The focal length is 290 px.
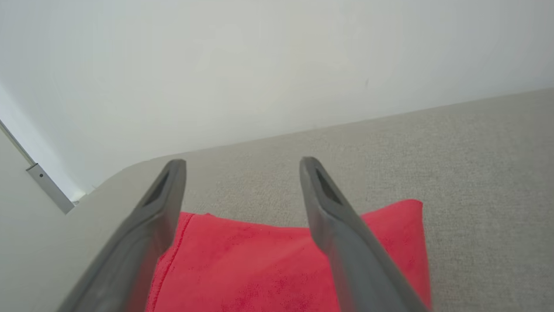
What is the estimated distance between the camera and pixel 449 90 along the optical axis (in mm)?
517

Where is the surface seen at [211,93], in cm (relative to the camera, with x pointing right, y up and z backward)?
(-15.4, 14.7, -66.4)

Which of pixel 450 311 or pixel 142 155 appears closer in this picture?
pixel 450 311

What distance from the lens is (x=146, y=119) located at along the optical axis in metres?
0.771

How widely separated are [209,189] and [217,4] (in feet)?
1.237

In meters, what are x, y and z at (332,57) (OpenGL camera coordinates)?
(0.102, 0.183, -0.545)

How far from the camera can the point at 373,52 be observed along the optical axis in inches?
20.55

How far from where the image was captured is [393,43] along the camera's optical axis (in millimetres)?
505

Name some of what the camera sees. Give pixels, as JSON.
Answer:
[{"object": "garment", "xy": [242, 290]}]

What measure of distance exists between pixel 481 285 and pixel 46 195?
4.251 feet

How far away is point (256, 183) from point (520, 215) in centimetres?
25.8

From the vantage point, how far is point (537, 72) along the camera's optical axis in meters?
0.465

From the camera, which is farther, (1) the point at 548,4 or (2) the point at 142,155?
(2) the point at 142,155

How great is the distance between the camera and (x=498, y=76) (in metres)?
0.485

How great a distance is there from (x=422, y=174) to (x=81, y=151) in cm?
105.5

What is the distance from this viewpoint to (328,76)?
566mm

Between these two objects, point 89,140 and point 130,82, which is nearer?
point 130,82

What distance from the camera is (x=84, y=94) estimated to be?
79.1 centimetres
